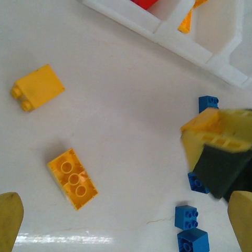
<question>How far away from the viewer does the point at x=145, y=46 sit, in cm?</question>
<answer>32.4</answer>
<question>I need to know which of the point at x=150, y=187 and the loose studded brick seen at x=73, y=178 is farther from the camera.</question>
<answer>point at x=150, y=187</answer>
<question>Compute the depth of the point at x=129, y=88 in camera coordinates. Report lengths in cm.</question>
<answer>30.2</answer>
